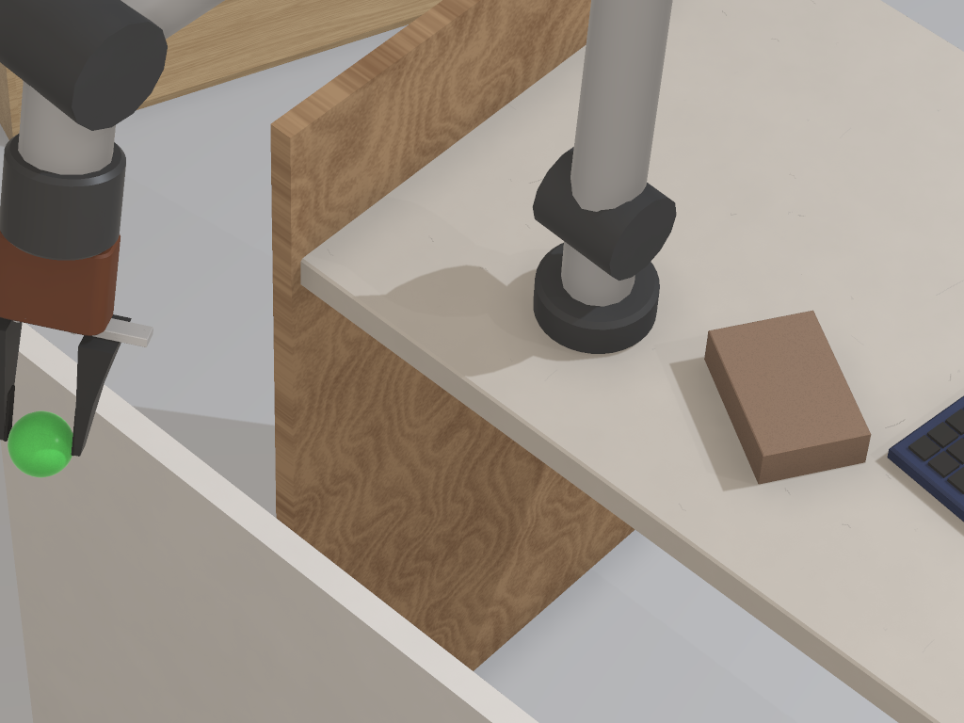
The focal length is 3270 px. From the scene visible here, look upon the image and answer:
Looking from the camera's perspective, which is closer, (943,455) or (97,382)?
(97,382)

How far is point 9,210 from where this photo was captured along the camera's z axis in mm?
1849

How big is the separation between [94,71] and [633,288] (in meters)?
0.69

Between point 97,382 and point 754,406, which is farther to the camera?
point 754,406

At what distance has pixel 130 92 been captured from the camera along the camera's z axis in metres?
1.81

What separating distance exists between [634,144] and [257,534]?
39.2 cm

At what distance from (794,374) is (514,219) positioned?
26.6 centimetres

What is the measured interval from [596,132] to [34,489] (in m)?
0.47

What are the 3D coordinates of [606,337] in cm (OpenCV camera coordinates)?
(9.0, -1.7, 237.1)

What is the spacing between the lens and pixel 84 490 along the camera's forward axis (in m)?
2.24

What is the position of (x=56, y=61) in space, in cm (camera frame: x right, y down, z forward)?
(-23.1, -16.3, 177.9)

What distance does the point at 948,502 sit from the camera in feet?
7.55

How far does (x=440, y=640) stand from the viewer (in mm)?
3039

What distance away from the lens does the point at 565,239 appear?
2.33 metres

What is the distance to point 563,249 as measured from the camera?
236.9 cm

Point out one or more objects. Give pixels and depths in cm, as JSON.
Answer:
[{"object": "box", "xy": [786, 397], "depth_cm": 232.6}]

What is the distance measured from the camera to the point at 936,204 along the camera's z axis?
2500mm

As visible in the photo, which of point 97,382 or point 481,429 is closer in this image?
point 97,382
